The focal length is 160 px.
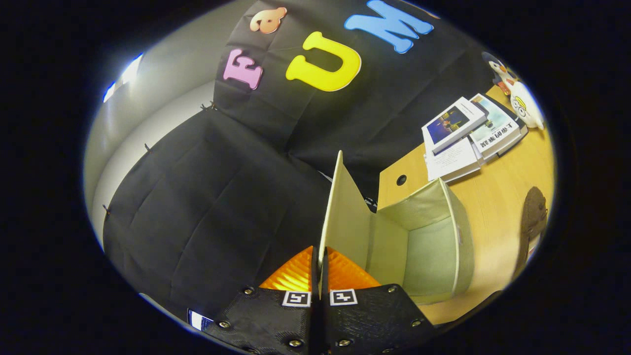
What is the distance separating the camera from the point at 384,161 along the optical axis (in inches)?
32.19

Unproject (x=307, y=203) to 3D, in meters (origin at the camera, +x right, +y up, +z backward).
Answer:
(-0.069, -0.125, -0.890)

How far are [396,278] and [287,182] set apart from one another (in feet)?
2.468

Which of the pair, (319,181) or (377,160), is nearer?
(377,160)

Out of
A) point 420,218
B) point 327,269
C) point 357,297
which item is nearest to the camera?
point 357,297

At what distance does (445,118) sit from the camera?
0.377 m

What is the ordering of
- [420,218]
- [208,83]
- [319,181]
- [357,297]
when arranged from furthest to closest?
[208,83], [319,181], [420,218], [357,297]

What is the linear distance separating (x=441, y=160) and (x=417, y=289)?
0.406 m

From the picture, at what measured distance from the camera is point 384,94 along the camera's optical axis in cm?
54.3

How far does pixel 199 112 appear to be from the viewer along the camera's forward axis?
806mm

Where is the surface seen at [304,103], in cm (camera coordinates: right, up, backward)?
(-7.9, 45.8, -71.5)

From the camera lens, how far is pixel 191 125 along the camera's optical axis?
2.403 ft

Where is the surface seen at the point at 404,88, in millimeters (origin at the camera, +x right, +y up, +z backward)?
(343, 445, -482)

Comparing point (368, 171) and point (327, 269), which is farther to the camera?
point (368, 171)

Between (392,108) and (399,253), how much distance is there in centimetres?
63.5

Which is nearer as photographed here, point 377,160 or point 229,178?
point 229,178

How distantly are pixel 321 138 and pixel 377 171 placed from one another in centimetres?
38.6

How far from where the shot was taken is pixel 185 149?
2.153ft

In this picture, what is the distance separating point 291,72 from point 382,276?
3.050ft

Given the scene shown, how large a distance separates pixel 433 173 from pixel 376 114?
1.361ft

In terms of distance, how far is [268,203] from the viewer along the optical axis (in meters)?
0.782

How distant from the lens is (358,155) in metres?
0.852

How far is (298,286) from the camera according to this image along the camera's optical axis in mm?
78
